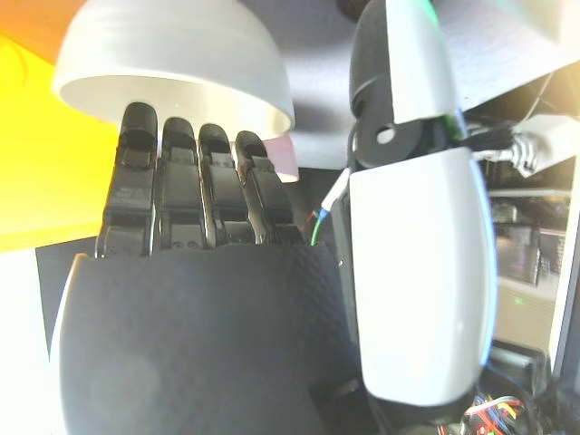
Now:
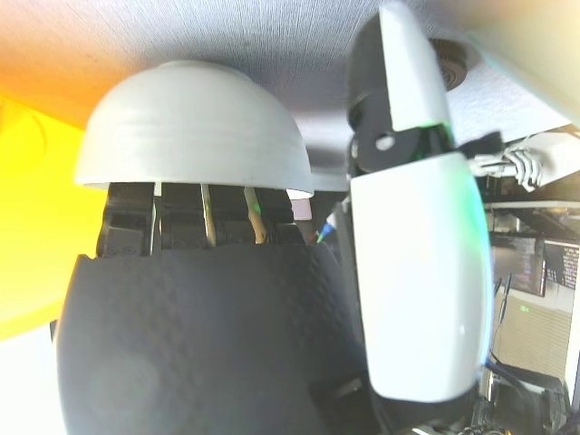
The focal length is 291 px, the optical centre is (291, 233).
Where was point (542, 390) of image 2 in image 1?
[526, 363]
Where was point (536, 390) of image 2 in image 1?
[520, 363]
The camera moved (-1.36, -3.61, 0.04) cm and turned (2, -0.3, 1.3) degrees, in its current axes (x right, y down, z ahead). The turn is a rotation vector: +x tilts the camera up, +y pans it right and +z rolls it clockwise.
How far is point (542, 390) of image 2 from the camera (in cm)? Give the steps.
Same point in image 1: (526, 363)
Lens distortion: too large to triangulate
Depth by eye ≈ 44.1 cm
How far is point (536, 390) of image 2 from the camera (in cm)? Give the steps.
Same point in image 1: (520, 363)
Lens distortion: too large to triangulate
Depth by eye ≈ 44.9 cm
